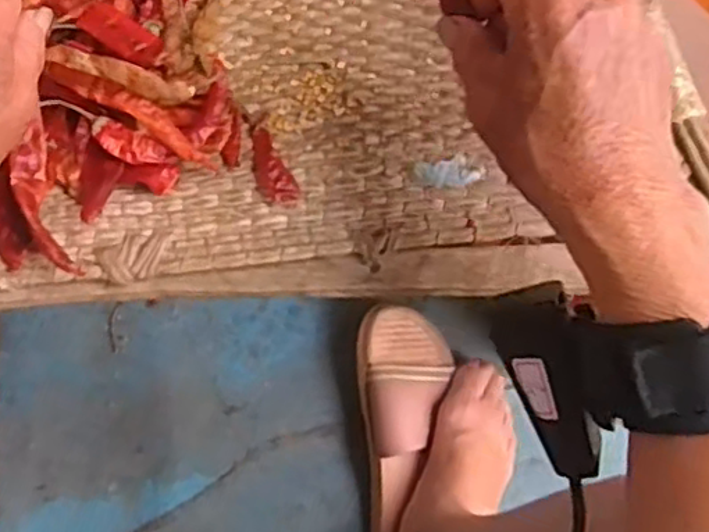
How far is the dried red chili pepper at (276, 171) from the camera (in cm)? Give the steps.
Opposite edges: (252, 127), (295, 203)
Actual size ≈ 4.3 cm
Apparent size = √((295 - 252)² + (203 - 127)²) = 87 px
Focal length ≈ 800 px
Depth = focal length × actual size / apparent size = 800 × 4.3 / 87 = 39.5 cm
